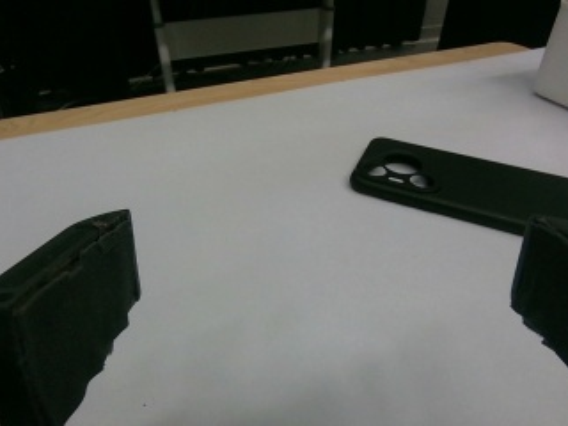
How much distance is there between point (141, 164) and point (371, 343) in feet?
0.749

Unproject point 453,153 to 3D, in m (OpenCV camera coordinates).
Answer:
(0.139, -0.049, 0.313)

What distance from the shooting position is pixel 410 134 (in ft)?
1.182

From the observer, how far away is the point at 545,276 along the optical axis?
0.078m

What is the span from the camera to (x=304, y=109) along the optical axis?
399 mm

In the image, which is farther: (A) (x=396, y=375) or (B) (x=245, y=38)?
(B) (x=245, y=38)

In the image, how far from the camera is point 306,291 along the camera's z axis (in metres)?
0.216

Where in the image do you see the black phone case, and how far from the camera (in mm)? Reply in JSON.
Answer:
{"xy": [471, 189], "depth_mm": 277}

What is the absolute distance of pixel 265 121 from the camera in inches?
14.85

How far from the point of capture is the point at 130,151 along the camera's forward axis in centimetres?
33.2

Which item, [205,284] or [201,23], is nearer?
[205,284]

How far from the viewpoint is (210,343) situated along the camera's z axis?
0.192 meters

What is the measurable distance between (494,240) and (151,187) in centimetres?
24.4

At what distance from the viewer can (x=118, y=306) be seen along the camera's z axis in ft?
0.263

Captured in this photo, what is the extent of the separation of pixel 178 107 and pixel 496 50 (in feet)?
1.701

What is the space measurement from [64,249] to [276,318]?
14.5 cm

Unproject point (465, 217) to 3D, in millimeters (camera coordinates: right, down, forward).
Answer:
(125, 3, 261)

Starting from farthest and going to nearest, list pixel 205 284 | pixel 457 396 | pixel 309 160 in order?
pixel 309 160 > pixel 205 284 > pixel 457 396
